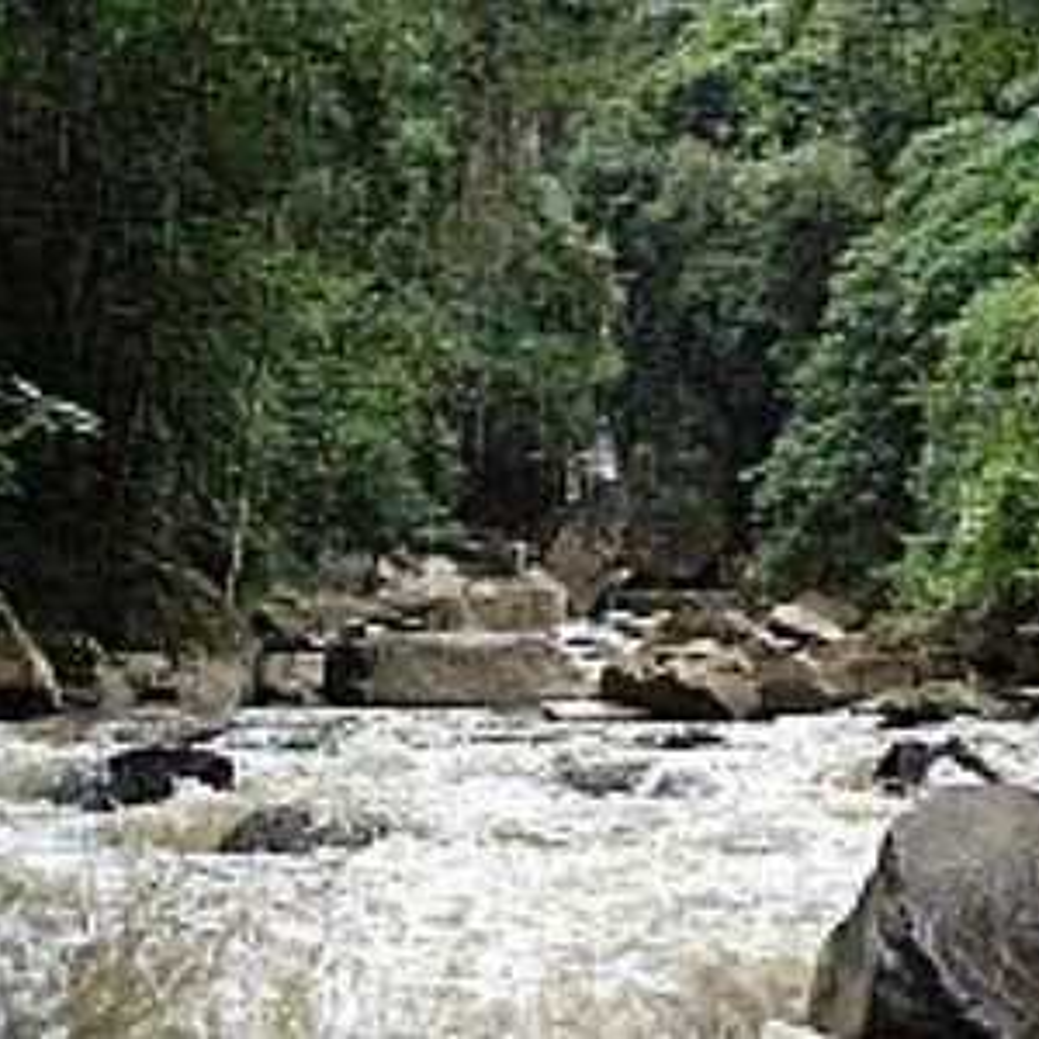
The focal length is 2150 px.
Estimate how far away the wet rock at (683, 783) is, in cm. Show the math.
Edge pixels: (641, 785), (719, 785)
Actual size ≈ 33.2 cm
Size in the image = 719 - 641 = 78 px
Distance = focal length * actual size / size in the image = 2150 * 33.2 / 78 = 915.1 cm
